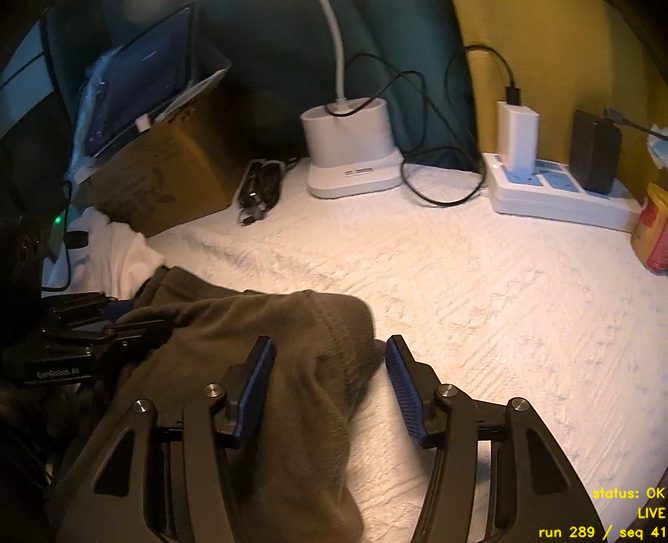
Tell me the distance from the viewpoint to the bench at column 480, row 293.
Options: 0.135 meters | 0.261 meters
0.135 meters
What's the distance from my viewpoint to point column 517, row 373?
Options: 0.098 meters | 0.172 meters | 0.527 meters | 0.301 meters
0.098 meters
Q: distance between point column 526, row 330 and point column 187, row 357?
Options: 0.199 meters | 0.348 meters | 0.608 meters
0.199 meters
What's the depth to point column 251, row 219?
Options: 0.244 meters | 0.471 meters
0.244 meters
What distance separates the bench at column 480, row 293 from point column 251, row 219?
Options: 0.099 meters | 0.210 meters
0.210 meters
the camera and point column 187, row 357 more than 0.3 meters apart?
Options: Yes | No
No
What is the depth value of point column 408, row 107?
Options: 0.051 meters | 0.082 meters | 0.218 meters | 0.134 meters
0.218 meters
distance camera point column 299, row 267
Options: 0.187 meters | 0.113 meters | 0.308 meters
0.187 meters
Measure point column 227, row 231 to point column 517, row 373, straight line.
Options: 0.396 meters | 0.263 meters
0.263 meters
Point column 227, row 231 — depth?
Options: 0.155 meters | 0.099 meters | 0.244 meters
0.244 meters
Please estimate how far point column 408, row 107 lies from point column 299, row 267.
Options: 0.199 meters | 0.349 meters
0.199 meters
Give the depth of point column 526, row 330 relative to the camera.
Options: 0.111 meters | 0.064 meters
0.111 meters
